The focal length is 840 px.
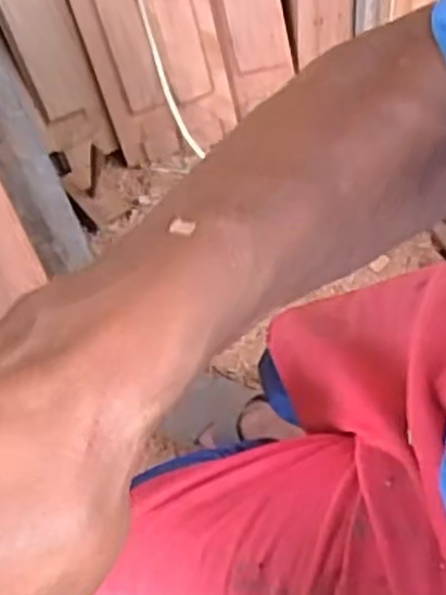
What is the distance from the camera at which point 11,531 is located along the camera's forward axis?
193 millimetres

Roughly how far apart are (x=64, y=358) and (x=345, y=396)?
1.317 ft

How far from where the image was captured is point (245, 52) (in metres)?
1.41

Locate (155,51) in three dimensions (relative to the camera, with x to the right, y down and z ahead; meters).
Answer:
(-0.104, -0.389, 1.351)

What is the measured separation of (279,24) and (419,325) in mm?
963

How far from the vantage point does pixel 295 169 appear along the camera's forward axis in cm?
27.3

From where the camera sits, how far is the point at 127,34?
1321 mm

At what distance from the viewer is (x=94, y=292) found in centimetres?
23.7

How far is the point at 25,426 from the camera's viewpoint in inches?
8.03

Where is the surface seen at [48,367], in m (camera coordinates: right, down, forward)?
(-0.044, 0.018, 0.216)

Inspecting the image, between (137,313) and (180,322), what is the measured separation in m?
0.01

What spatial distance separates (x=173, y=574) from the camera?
525mm

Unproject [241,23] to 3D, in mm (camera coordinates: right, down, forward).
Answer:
(33, -449, 1389)

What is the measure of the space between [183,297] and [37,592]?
0.276 feet

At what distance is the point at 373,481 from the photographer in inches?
20.38

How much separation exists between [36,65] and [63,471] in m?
1.21

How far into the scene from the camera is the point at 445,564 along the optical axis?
1.518 feet

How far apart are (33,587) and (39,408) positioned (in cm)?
4.2
